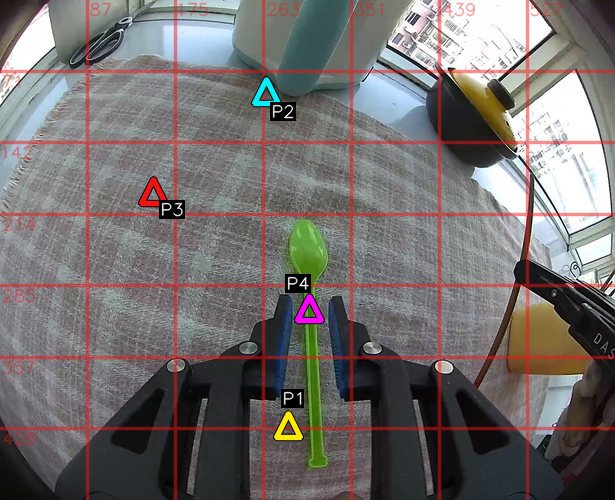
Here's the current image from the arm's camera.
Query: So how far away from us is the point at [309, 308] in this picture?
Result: about 139 mm
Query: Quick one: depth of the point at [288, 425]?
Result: about 114 mm
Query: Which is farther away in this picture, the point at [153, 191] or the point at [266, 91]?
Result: the point at [266, 91]
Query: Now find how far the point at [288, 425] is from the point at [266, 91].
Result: about 262 mm
